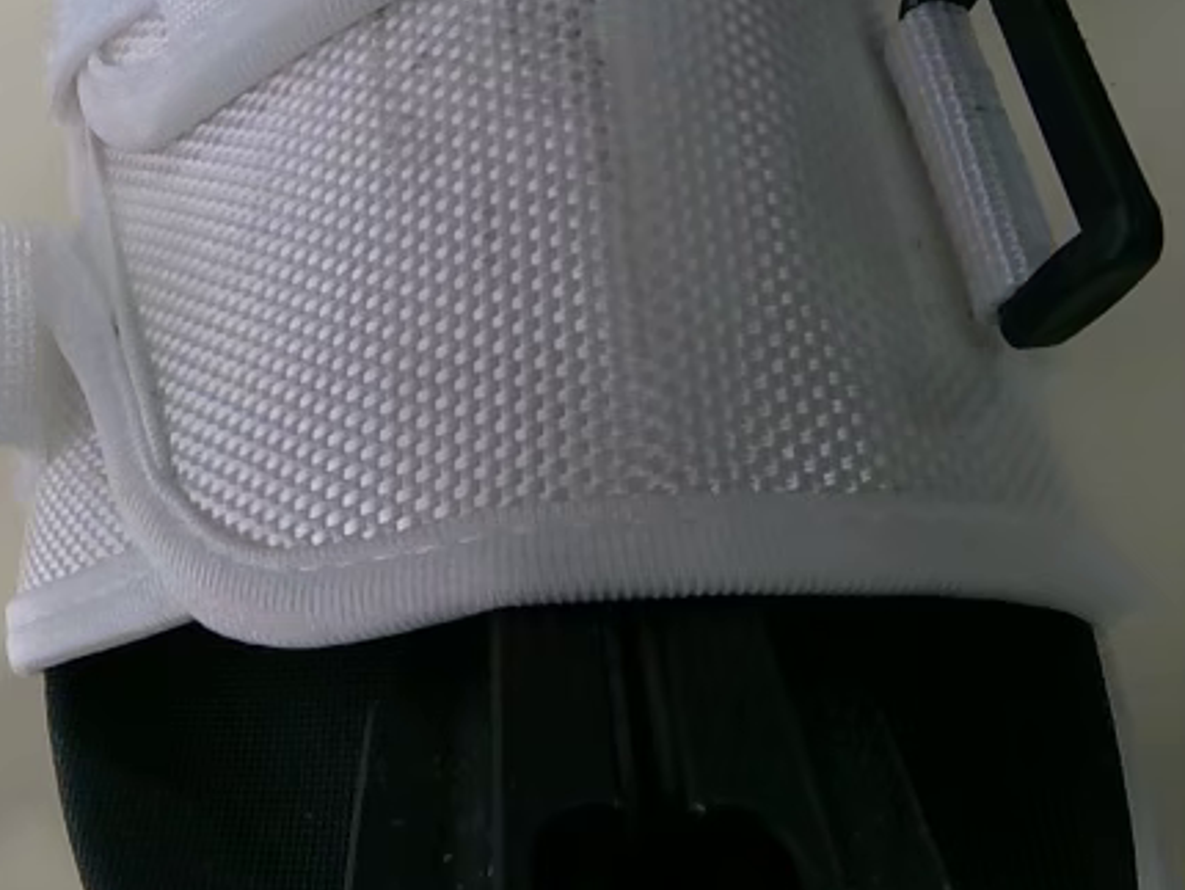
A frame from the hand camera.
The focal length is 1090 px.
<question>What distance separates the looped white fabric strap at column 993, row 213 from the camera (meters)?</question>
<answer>I'd estimate 0.086 m.</answer>
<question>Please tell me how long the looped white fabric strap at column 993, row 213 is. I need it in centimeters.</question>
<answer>Roughly 2.5 cm at its longest.</answer>
